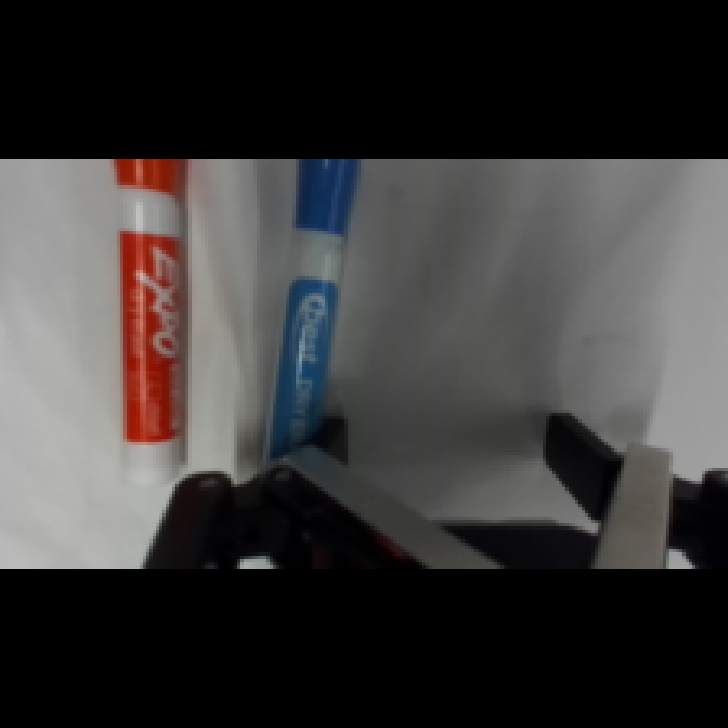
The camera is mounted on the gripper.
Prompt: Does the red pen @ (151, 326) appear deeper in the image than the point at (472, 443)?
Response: No

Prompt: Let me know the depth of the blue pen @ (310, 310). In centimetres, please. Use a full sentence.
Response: The estimated depth of the blue pen @ (310, 310) from the camera is 12 centimetres.

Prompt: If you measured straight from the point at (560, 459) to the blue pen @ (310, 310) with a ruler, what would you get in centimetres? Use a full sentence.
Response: In the real scene, the point at (560, 459) and the blue pen @ (310, 310) are separated by 10 centimetres, point to point.

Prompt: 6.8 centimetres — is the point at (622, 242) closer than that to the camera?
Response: No

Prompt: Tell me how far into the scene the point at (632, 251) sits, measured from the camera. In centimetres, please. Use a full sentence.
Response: From the lens, the point at (632, 251) is about 14 centimetres away.

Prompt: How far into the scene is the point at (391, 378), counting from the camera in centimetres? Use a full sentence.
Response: The point at (391, 378) has a depth from the camera of 14 centimetres.

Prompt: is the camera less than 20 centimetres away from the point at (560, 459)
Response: Yes

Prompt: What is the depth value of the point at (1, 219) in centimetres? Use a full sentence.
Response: The point at (1, 219) sits 12 centimetres from the camera.

